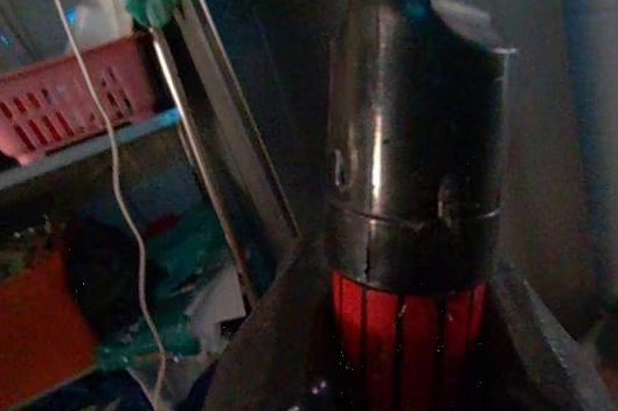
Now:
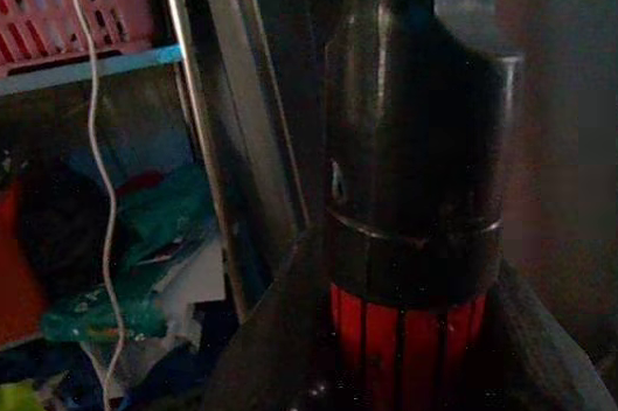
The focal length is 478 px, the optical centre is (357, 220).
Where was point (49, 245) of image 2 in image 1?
[93, 290]
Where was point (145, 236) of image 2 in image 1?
[171, 271]
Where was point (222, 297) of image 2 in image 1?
[243, 314]
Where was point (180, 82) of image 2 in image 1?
[183, 138]
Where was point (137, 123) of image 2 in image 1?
[151, 175]
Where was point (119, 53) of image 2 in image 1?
[130, 123]
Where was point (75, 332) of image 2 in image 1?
[124, 359]
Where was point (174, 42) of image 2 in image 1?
[173, 106]
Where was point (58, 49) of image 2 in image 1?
[82, 129]
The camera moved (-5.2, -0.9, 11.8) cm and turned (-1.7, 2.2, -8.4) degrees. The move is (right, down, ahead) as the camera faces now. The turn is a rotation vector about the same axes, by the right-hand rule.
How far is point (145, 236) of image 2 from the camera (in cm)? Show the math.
Match in image 1: (171, 271)
Lens distortion: small
With the camera's turn undone = (171, 271) rotated by (1.7, -2.2, 8.4) degrees = (145, 228)
Shift in y = 228 - 236 = -8 px, too small to triangulate
Estimated depth ≈ 80.3 cm
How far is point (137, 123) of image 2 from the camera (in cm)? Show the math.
Match in image 1: (151, 175)
Lens distortion: small
With the camera's turn undone = (151, 175) rotated by (1.7, -2.2, 8.4) degrees = (138, 128)
Shift in y = 128 - 123 = 5 px, too small to triangulate
Estimated depth ≈ 100.5 cm
